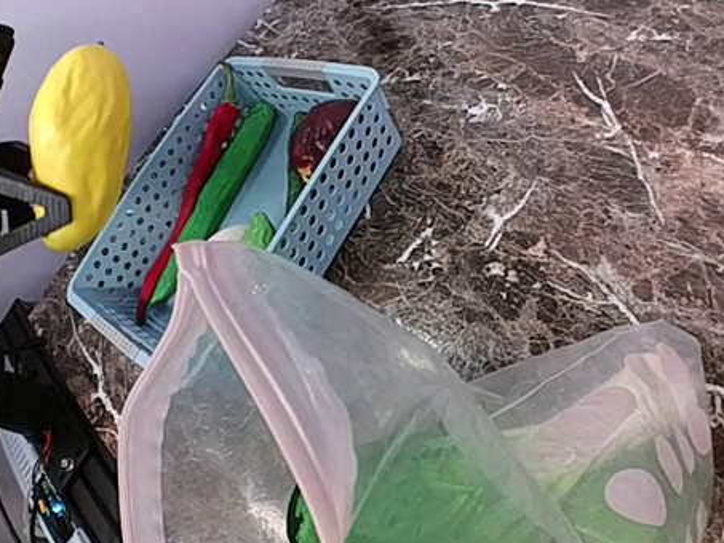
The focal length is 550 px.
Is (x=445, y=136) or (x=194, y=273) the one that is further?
(x=445, y=136)

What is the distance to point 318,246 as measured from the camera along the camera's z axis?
437mm

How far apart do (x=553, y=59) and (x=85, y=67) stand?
1.305ft

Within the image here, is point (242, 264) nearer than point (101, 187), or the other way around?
point (242, 264)

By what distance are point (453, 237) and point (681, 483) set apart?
0.814 ft

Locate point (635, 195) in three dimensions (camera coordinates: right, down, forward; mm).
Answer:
(207, -59, 379)

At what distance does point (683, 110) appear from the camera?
390mm

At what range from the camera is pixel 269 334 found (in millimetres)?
108

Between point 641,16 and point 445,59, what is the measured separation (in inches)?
8.07

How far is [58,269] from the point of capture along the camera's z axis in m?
0.69

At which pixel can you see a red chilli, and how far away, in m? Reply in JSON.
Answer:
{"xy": [210, 152], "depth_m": 0.531}

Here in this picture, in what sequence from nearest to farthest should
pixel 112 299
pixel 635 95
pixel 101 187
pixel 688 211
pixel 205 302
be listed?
pixel 205 302
pixel 101 187
pixel 688 211
pixel 635 95
pixel 112 299

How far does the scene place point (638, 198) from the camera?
37.6 centimetres

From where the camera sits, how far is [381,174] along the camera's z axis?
0.47 metres

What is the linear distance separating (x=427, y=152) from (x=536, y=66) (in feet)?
0.45

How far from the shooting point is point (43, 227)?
0.852ft

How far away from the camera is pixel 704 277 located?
0.33 metres

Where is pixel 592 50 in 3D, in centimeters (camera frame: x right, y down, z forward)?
(21.5, -20.6, 45.3)
